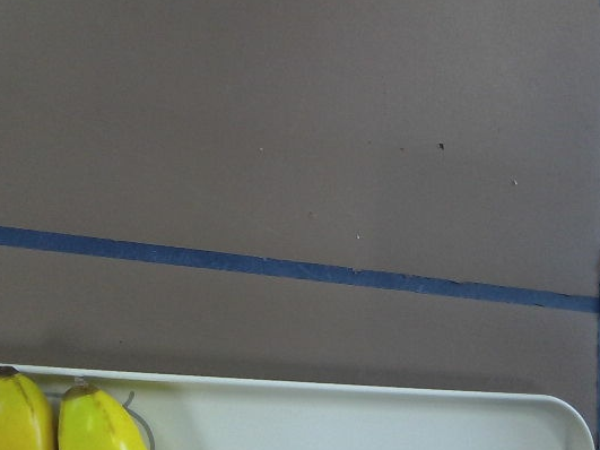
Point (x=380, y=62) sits 328mm from the camera.
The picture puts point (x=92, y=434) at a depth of 233mm.
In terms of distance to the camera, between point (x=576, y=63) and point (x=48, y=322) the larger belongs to point (x=576, y=63).
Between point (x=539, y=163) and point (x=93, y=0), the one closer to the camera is point (x=93, y=0).
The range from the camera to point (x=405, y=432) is 299mm.
